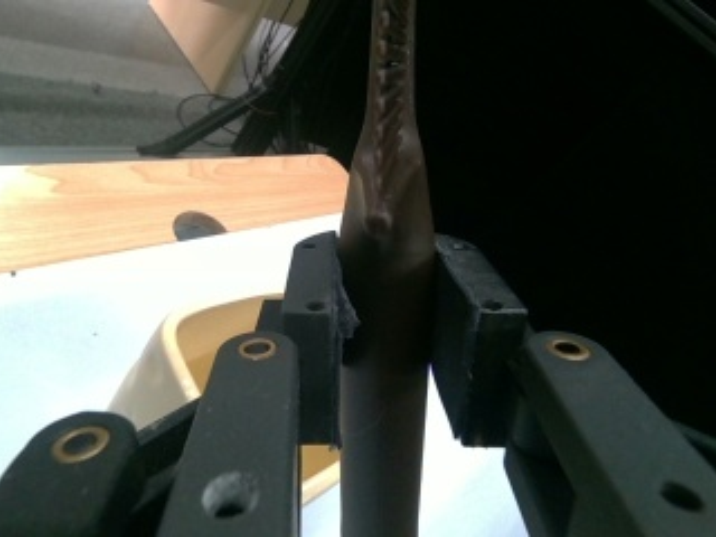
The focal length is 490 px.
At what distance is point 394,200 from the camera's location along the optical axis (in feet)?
0.304

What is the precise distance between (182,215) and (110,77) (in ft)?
5.009

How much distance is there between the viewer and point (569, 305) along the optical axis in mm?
1110

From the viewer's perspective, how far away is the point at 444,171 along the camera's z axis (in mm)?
1238

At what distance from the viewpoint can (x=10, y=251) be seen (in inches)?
11.48

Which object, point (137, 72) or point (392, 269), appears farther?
point (137, 72)

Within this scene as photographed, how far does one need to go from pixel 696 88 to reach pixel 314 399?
1115mm

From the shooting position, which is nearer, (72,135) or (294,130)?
(72,135)

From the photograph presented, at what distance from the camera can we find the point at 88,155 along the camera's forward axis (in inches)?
52.69

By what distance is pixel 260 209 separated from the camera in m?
0.466

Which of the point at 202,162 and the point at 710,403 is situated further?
the point at 710,403

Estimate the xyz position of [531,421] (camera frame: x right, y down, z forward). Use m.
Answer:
(0.026, 0.023, 0.075)

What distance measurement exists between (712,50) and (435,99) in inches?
21.43

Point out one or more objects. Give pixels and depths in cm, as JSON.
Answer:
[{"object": "handle", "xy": [390, 278], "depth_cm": 9.4}]

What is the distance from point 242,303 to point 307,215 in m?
0.308

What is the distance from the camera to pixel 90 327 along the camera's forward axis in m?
0.270

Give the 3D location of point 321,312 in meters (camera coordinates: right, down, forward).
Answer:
(-0.006, 0.007, 0.078)

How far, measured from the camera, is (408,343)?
0.321 ft
